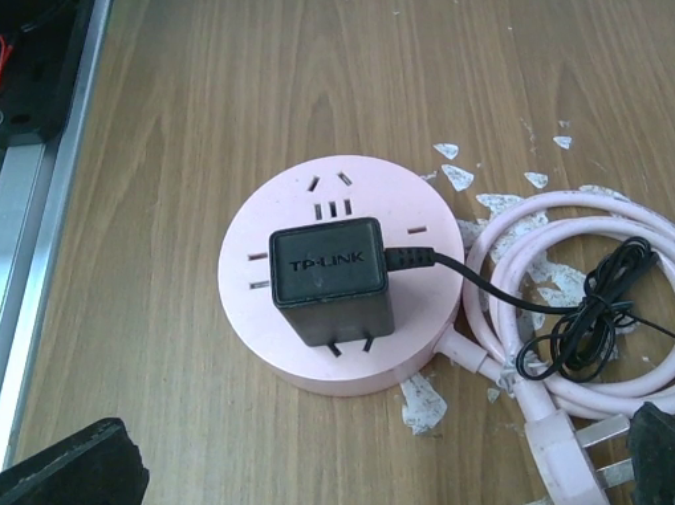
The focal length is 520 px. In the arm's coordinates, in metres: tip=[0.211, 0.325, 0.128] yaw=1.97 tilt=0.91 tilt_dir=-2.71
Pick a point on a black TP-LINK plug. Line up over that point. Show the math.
Black TP-LINK plug: pixel (328, 279)
Where the gripper would land: (399, 482)
Error right in the picture ≈ -0.018 m
Error up in the picture ≈ 0.052 m
Picture right, in the arm's axes = (cos(yaw), sin(yaw)) = (cos(1.97), sin(1.97)) = (-0.389, 0.921)
Picture up, in the arm's axes = (-sin(yaw), cos(yaw)) = (-0.921, -0.389)
Move = error right × picture right + error up × picture up = -0.018 × (-0.389, 0.921) + 0.052 × (-0.921, -0.389) = (-0.041, -0.037) m
Target = tip + move = (0.211, 0.325) + (-0.041, -0.037) = (0.170, 0.288) m
Length of the move = √((-0.041)² + (-0.037)²) = 0.055 m
Lined up before the move (within 0.02 m)? 0.055 ≥ 0.02, so no
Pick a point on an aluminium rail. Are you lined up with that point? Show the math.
Aluminium rail: pixel (23, 292)
Where the gripper would land: (399, 482)
Error right in the picture ≈ -0.179 m
Error up in the picture ≈ 0.086 m
Picture right, in the arm's axes = (cos(yaw), sin(yaw)) = (cos(1.97), sin(1.97)) = (-0.389, 0.921)
Picture up, in the arm's axes = (-sin(yaw), cos(yaw)) = (-0.921, -0.389)
Move = error right × picture right + error up × picture up = -0.179 × (-0.389, 0.921) + 0.086 × (-0.921, -0.389) = (-0.010, -0.198) m
Target = tip + move = (0.211, 0.325) + (-0.010, -0.198) = (0.201, 0.127) m
Length of the move = √((-0.010)² + (-0.198)²) = 0.198 m
Lined up (within 0.02 m)? 0.198 ≥ 0.02, so no
